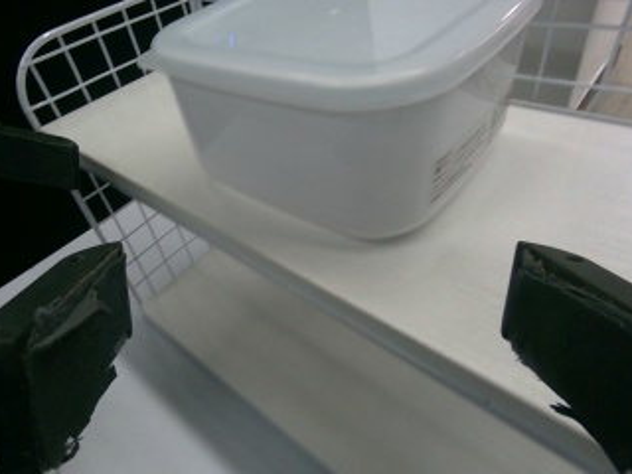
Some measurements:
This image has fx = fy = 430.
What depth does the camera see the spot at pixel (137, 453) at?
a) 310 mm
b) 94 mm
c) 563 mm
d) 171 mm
a) 310 mm
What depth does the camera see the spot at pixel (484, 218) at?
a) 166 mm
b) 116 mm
a) 166 mm
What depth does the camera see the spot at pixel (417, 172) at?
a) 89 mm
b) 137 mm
b) 137 mm
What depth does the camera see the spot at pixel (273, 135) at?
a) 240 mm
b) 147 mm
b) 147 mm
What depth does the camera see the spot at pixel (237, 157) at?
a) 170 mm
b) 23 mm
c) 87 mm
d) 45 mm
a) 170 mm
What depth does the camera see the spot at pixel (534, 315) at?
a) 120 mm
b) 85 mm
b) 85 mm
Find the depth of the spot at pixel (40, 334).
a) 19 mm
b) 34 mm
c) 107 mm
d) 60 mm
d) 60 mm
